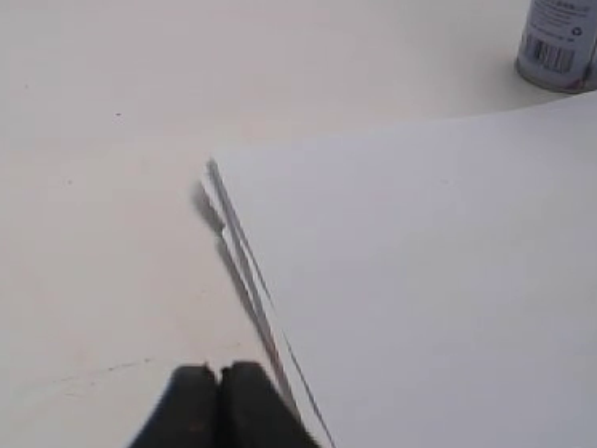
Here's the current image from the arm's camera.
From the lens, the paper located at [487, 296] is about 35 cm away.
The distance between the lens and the spot at pixel [308, 176] is 41 cm.
Between the spot at pixel [516, 442] and the spot at pixel [223, 269], the one that lies farther from the camera is the spot at pixel [223, 269].
